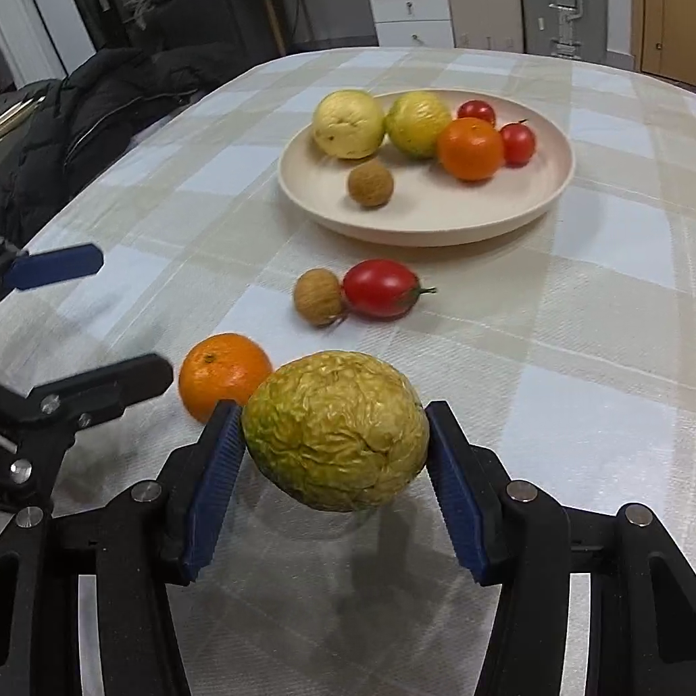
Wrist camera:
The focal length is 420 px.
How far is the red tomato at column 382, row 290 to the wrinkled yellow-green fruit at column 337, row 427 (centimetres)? Straight line: 10.6 cm.
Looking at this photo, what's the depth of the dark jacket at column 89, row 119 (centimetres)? 65.9 cm, roughly.
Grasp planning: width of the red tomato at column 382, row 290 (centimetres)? 3.3 cm or so.
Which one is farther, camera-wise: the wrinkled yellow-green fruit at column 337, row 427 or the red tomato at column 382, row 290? My answer is the red tomato.
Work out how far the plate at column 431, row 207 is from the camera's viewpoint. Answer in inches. I'd say 9.8 in.
